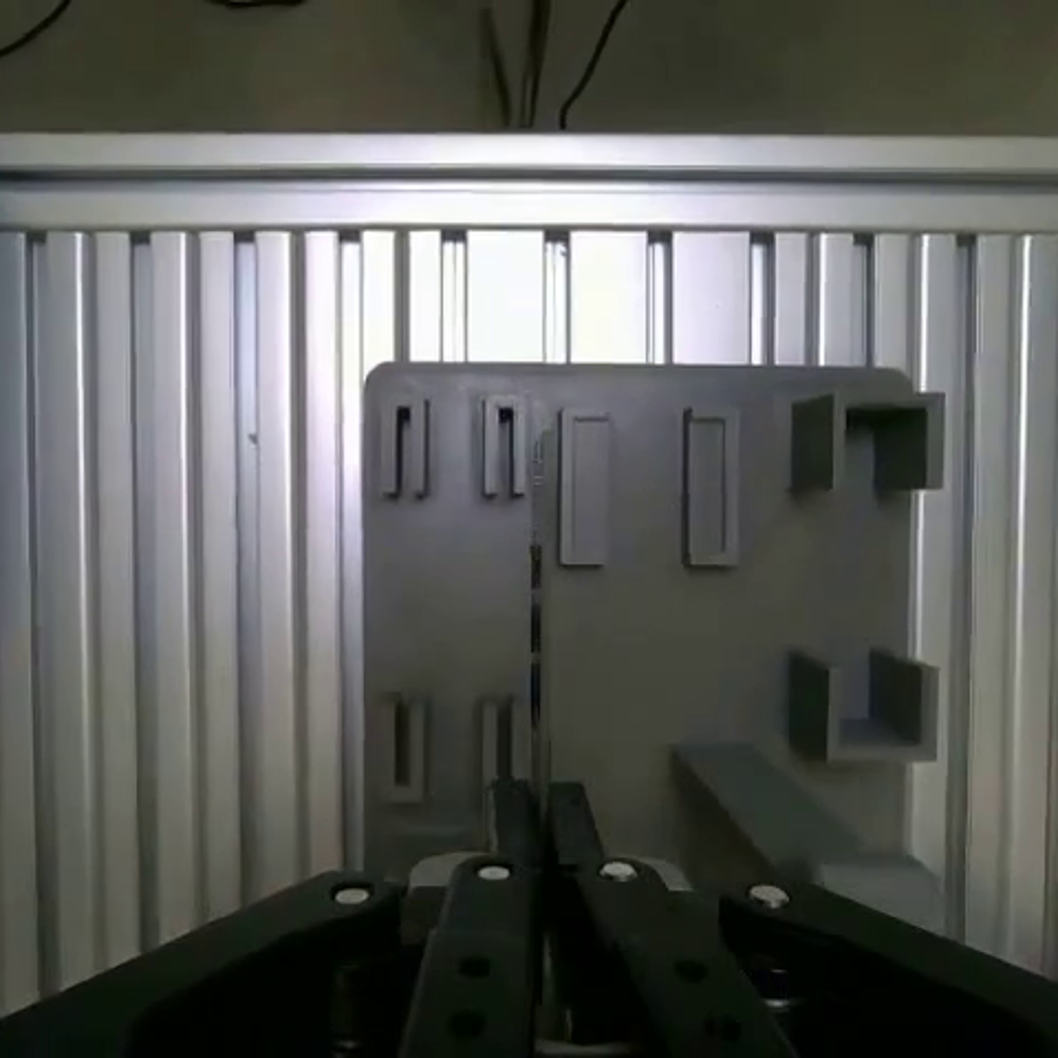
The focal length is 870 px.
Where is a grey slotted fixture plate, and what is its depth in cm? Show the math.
Location: (715, 512)
Endpoints: (366, 617), (907, 617)
Apparent size = 907 - 366 = 541 px
True size ≈ 20.6 cm
Depth = focal length × true size / apparent size = 870 × 20.6 / 541 = 33.1 cm
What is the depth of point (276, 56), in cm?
114.6
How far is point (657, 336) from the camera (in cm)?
33.4
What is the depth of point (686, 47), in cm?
113.0
